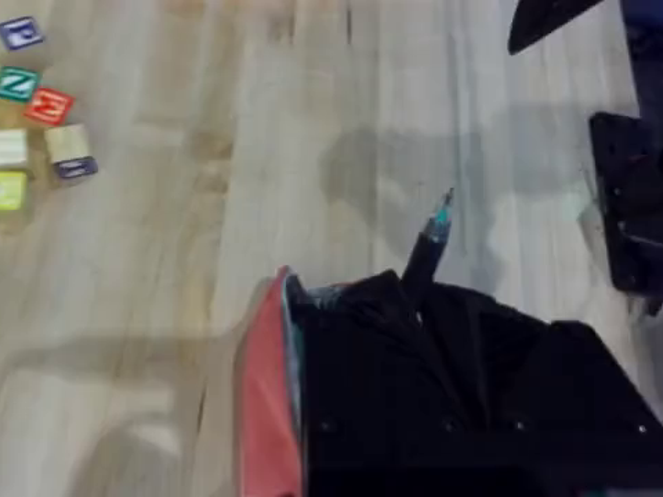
> Can you estimate how far the surface at 78,326 is from the surface at 341,75?
Options: 1435 mm | 699 mm | 341 mm
341 mm
> Can you estimate how far the surface at 329,206 is from the surface at 159,327?
Options: 815 mm | 86 mm | 385 mm | 182 mm
182 mm
> Can you estimate how far the surface at 531,131 is from the surface at 94,209?
Options: 842 mm | 1609 mm | 231 mm | 441 mm
441 mm
> Okay, the surface at 159,327 versus the surface at 531,131: which one's closer to the camera?
Options: the surface at 531,131 | the surface at 159,327
the surface at 159,327
> Compare the surface at 78,326 with the surface at 329,206: which one is closer to the camera?
Options: the surface at 78,326 | the surface at 329,206
the surface at 78,326
